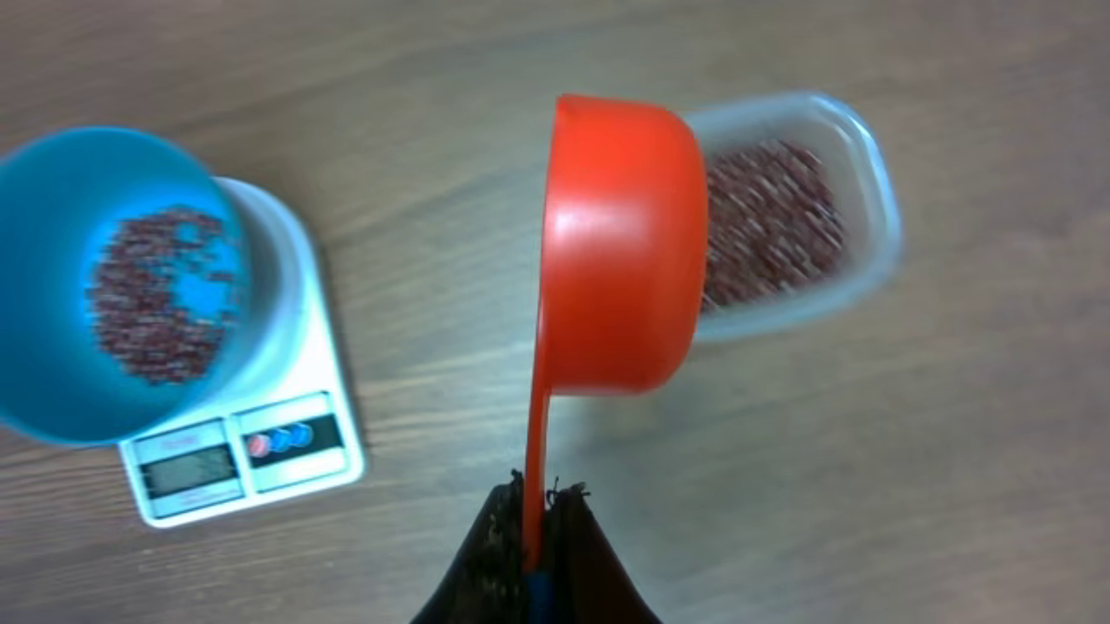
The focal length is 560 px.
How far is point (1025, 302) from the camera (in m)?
0.357
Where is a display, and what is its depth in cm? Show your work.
Pixel: (198, 468)
Edge pixels: (145, 483), (231, 459)
Apparent span = sqrt((231 - 145)^2 + (483 - 459)^2) = 89 px
Real span: about 6.1 cm
Distance from the camera = focal length * real span / apparent span = 560 * 6.1 / 89 = 38.4 cm
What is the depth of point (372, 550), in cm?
37.4
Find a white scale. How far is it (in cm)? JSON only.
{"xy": [264, 448], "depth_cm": 36.4}
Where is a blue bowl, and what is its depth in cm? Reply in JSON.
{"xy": [97, 175], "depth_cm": 32.2}
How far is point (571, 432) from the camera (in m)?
0.370
